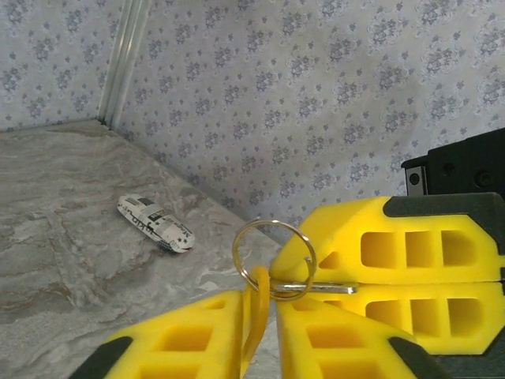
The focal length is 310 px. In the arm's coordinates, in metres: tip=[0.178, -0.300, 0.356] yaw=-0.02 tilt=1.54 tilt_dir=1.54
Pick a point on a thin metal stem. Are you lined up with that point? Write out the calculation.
Thin metal stem: at (319, 288)
Going straight down, the gripper lands at: (260, 306)
Gap right in the image ≈ 0.010 m
Gap up in the image ≈ -0.003 m
Image right, in the arm's axes = (cos(yaw), sin(yaw)) = (cos(-0.02), sin(-0.02)) = (1.000, -0.020)
Image up, in the arm's axes = (-sin(yaw), cos(yaw)) = (0.020, 1.000)
Move = gap right × image right + gap up × image up = 0.010 × (1.000, -0.020) + (-0.003) × (0.020, 1.000) = (0.010, -0.003) m
New position = tip + move = (0.178, -0.300) + (0.010, -0.003) = (0.188, -0.303) m
Length of the move = √(0.010² + (-0.003)²) = 0.010 m
Lined up (within 0.02 m)? 0.010 < 0.02, so yes
